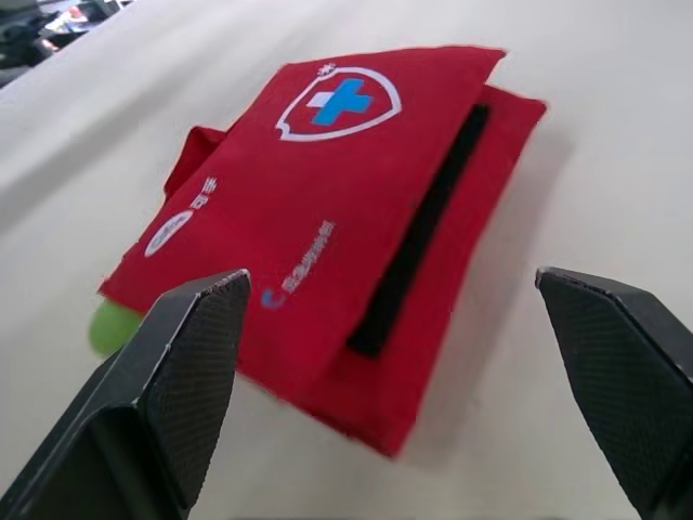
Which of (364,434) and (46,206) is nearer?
(364,434)

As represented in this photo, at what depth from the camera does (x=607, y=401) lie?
74 mm

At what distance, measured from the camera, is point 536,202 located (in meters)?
0.200

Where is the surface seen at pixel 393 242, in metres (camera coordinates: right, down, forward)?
(0.016, -0.007, 0.154)

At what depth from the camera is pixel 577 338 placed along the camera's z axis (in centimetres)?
8.5

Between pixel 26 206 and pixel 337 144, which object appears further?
pixel 26 206

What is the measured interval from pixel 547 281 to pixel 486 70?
132mm

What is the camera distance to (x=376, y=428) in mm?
133

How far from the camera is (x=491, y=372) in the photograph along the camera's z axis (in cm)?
15.5

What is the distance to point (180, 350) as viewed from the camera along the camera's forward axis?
6.5 centimetres

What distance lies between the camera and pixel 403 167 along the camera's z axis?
171 mm

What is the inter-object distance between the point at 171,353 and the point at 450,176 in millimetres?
153

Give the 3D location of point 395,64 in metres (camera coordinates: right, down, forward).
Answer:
(0.023, -0.100, 0.211)

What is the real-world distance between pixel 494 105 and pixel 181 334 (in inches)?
7.80

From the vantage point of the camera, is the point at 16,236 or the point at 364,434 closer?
the point at 364,434

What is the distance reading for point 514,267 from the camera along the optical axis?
0.599ft

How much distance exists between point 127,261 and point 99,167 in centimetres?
21.1

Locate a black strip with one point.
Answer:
(417, 233)
